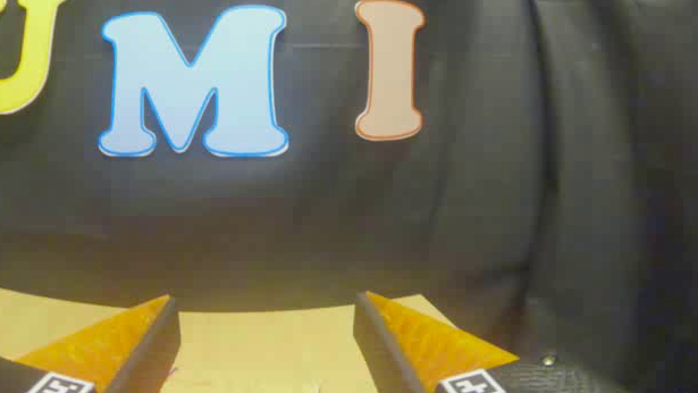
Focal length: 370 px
**Question:** For this image, determine the depth of the spot at pixel x=425, y=181. In inches, please.
**Answer:** 32.3 inches

**Question:** How distant is the spot at pixel x=0, y=245 from the spot at pixel x=425, y=181, in inches?
**Answer:** 40.7 inches

**Question:** Give me the depth of the spot at pixel x=227, y=222. In inches, please.
**Answer:** 27.7 inches

**Question:** The spot at pixel x=334, y=217 — depth, in inches?
**Answer:** 31.0 inches

**Question:** What is the true 3D distance from the spot at pixel x=227, y=222 to the spot at pixel x=327, y=180, in inches?
**Answer:** 9.1 inches

**Question:** Check whether the distance from the camera to the spot at pixel x=327, y=180 is below 12 inches.
**Answer:** no

**Question:** please estimate depth for the spot at pixel x=177, y=155
In inches, please.
**Answer:** 25.3 inches

